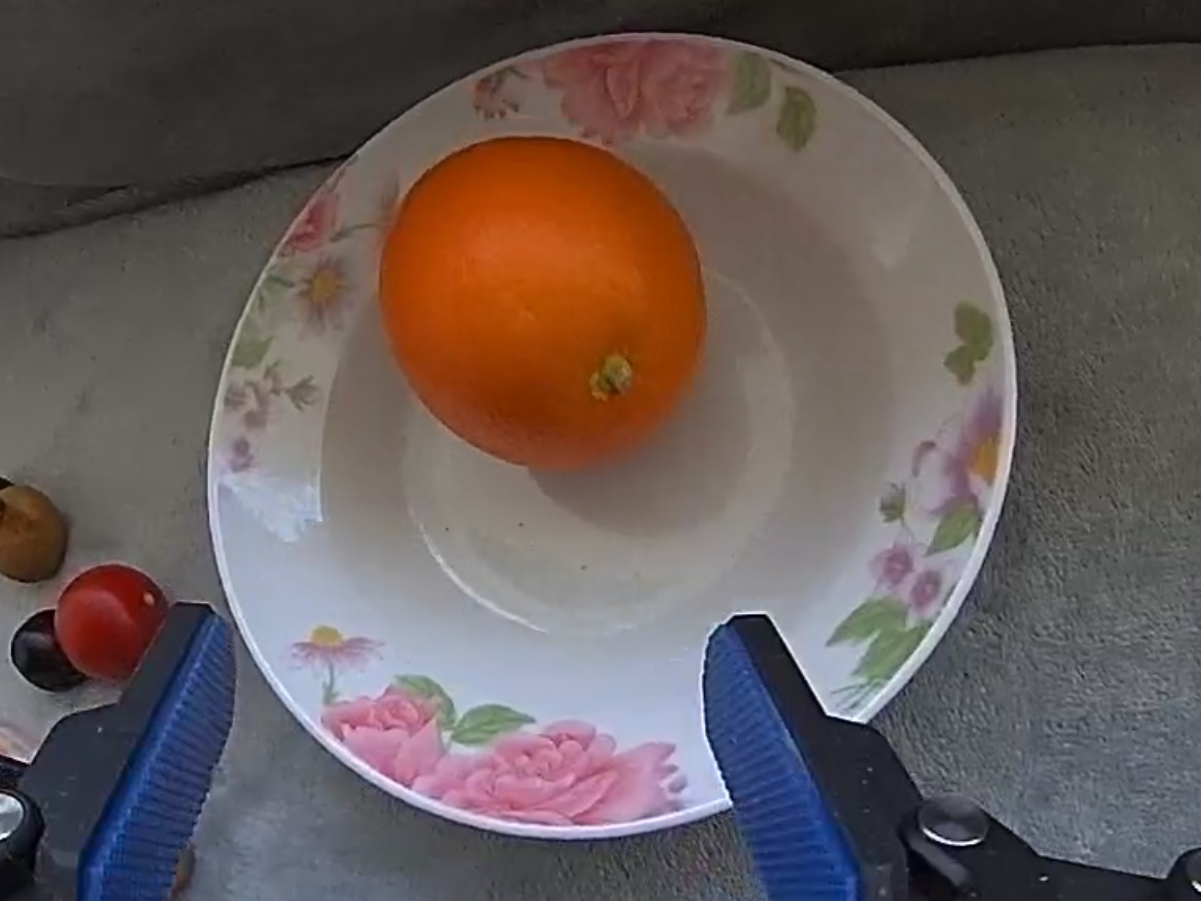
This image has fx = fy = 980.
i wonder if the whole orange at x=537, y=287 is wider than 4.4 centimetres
Yes.
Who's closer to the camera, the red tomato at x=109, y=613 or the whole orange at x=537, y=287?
The whole orange.
